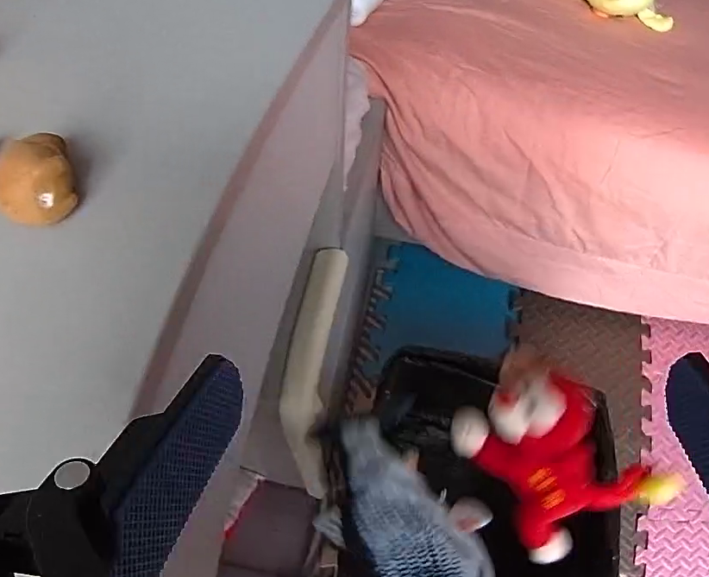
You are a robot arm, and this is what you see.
Question: pixel x=319, y=146 further than 0.56m from cam
True or false?
Answer: False.

Question: How big is the depth gap between pixel x=585, y=40 and pixel x=110, y=282?
Answer: Behind pixel x=110, y=282, at a greater camera distance, sits pixel x=585, y=40, by 0.611m.

Question: What's the range from the camera to pixel x=59, y=204?
Answer: Pixel x=59, y=204 sits 0.192m from the camera.

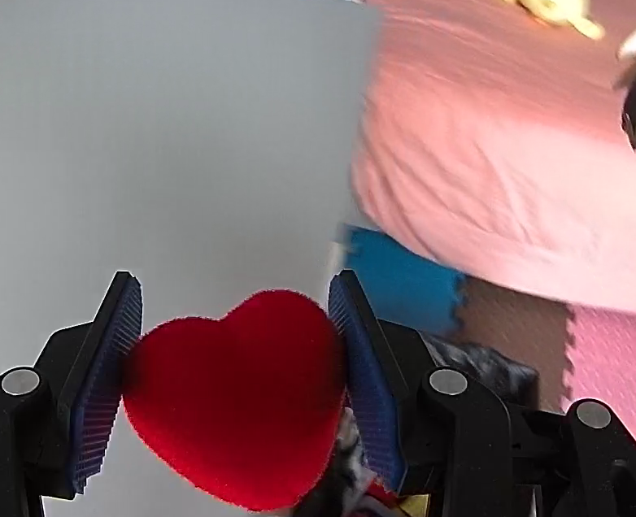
Question: pixel x=461, y=313 further than 2m from cam
True or false?
Answer: False.

Question: How big is the depth gap between pixel x=633, y=320 and pixel x=53, y=256?
Answer: Behind pixel x=53, y=256, at a greater camera distance, sits pixel x=633, y=320, by 0.876m.

Question: What's the range from the camera to pixel x=302, y=180?
Answer: Pixel x=302, y=180 sits 0.265m from the camera.

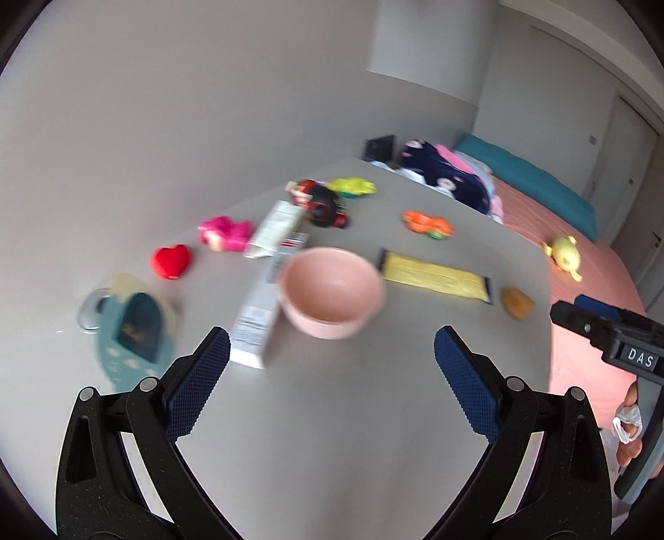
Question: pixel x=430, y=257 further than 0.7m from cam
True or false?
Answer: False.

Question: What's the range from the camera to pixel x=257, y=439?
Answer: Pixel x=257, y=439 sits 0.154m from the camera.

